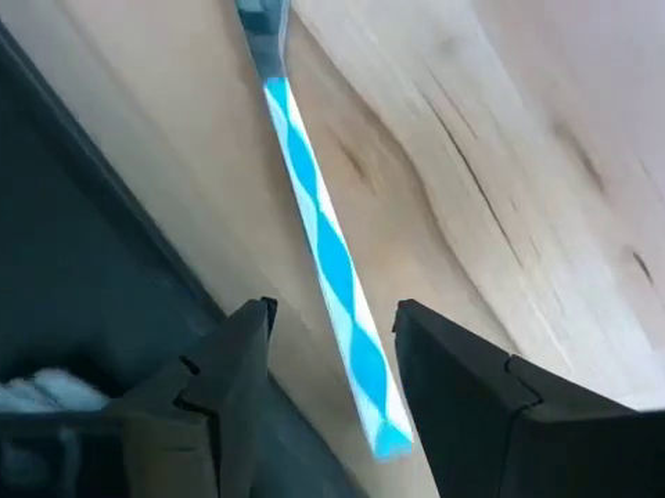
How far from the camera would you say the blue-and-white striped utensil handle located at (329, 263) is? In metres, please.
That's 0.130 m.
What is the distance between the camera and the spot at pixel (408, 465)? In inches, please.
6.5 in, roughly.
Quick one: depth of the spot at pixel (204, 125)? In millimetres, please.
About 127 mm from the camera.
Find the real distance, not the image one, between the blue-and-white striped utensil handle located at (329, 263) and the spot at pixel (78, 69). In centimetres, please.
It comes to 9.2 cm.
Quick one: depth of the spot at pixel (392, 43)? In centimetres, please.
The camera is 11.6 cm from the spot at pixel (392, 43).
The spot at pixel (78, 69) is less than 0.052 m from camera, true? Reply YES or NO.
NO
